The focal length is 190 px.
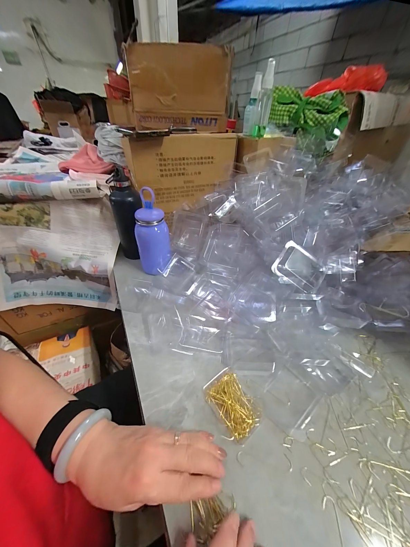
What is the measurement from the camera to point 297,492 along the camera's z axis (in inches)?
8.18

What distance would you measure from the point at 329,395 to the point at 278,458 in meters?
0.115

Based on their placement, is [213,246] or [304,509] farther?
[213,246]

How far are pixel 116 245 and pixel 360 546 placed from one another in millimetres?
609

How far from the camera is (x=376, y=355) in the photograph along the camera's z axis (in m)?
0.334

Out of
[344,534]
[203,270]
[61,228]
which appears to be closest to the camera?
[344,534]

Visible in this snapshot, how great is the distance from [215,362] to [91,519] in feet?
0.799

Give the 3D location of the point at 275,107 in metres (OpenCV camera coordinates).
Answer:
(0.190, -0.448, 0.521)

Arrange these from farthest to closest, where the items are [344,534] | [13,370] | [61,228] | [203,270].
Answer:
1. [61,228]
2. [203,270]
3. [13,370]
4. [344,534]

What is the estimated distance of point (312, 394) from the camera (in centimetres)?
28.2

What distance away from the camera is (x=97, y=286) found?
21.24 inches

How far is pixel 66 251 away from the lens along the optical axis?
498 mm

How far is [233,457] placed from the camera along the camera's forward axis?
0.742ft

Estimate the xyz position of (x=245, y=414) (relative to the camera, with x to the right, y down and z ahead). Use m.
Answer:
(0.052, 0.180, 0.247)

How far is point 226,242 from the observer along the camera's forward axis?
0.437m

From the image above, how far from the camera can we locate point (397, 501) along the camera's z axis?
0.671 feet

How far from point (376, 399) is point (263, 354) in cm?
16.4

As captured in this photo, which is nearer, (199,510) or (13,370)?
(199,510)

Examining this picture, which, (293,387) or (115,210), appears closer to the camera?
(293,387)

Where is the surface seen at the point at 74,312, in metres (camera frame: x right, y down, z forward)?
(-0.455, 0.136, 0.675)

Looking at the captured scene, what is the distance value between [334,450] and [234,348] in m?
0.169

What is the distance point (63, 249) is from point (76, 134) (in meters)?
0.605

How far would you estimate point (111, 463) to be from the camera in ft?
0.619
